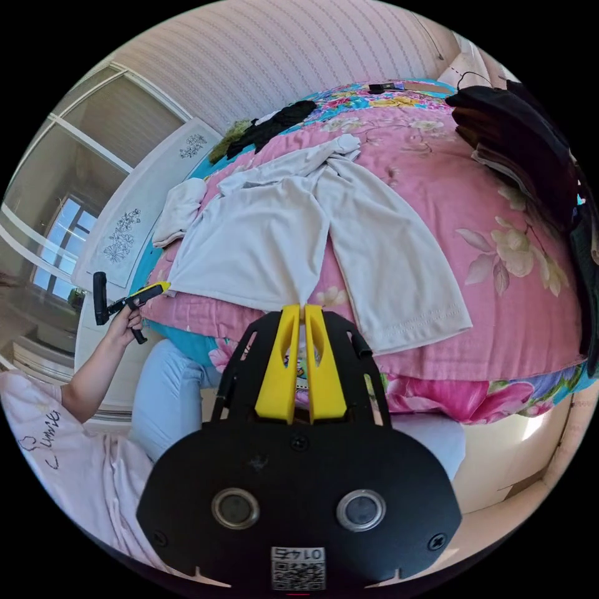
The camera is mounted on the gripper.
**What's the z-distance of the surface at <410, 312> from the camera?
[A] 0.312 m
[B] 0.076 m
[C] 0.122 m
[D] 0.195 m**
[D]

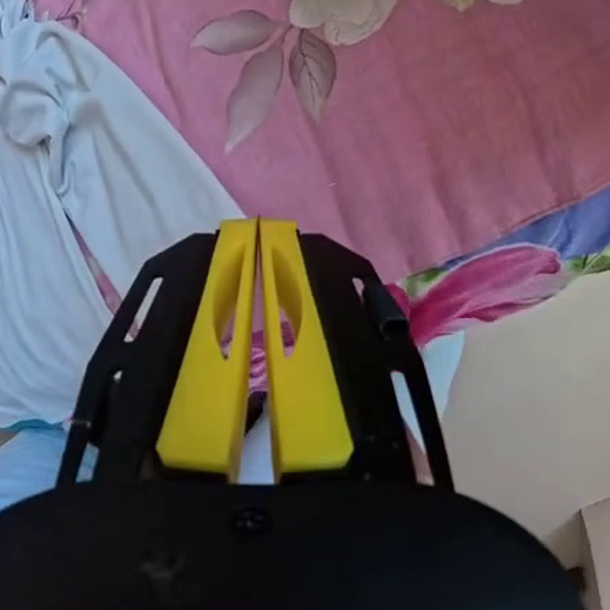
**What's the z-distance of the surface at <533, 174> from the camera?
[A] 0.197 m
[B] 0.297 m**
[A]

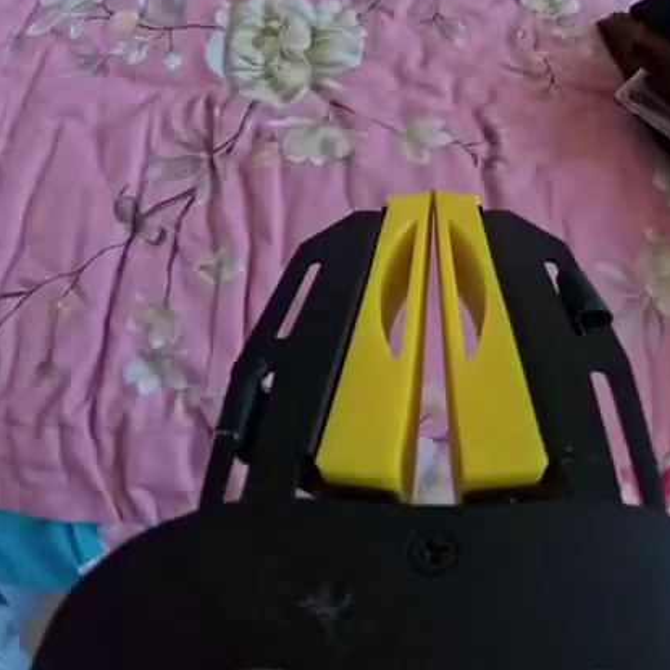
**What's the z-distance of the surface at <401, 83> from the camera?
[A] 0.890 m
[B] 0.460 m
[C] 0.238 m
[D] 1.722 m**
[B]

